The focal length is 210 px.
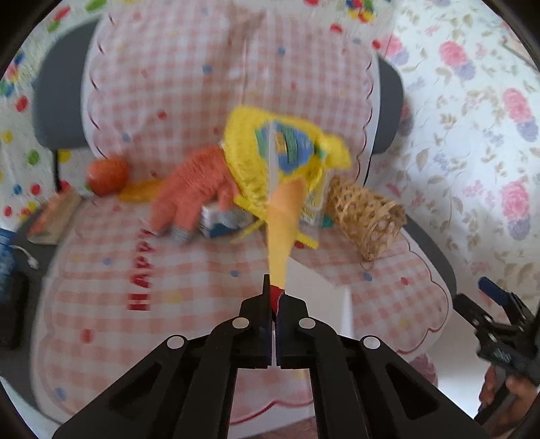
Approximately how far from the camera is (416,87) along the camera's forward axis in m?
0.435

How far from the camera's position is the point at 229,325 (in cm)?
7.5

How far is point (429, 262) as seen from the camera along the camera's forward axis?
29.9 cm

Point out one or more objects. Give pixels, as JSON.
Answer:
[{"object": "box", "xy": [283, 220]}]

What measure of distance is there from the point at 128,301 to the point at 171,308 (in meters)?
0.047

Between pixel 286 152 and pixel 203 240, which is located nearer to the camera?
pixel 286 152

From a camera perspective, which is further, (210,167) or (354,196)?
(354,196)

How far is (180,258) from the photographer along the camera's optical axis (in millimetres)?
203

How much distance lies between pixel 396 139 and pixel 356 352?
2.419ft

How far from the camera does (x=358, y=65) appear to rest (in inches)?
12.12

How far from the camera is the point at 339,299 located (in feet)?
0.693

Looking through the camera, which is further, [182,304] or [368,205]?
[368,205]

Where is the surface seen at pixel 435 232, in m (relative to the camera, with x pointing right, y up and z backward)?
(0.520, -0.007, -0.511)

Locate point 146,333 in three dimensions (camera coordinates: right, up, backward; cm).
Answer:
(-10.8, -8.9, -14.0)

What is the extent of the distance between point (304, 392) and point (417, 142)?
0.714 meters

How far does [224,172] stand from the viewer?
23.0 centimetres

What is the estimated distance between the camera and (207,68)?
232 millimetres

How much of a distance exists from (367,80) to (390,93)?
0.078 meters
